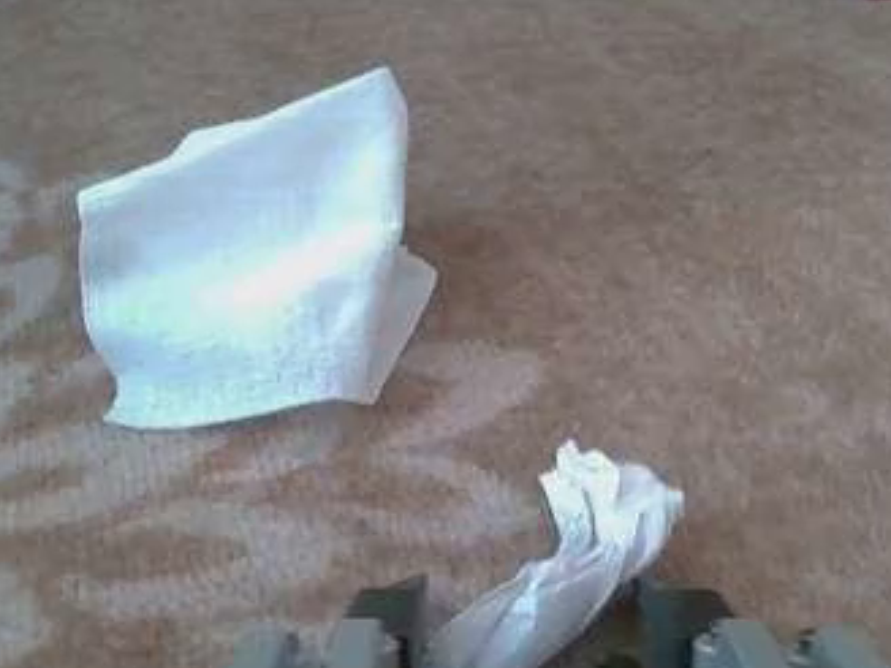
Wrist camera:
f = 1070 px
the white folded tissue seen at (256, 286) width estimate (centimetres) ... 9
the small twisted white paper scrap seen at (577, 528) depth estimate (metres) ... 0.23
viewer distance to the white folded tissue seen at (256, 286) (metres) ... 0.28
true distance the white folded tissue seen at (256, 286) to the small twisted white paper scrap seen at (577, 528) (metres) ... 0.11
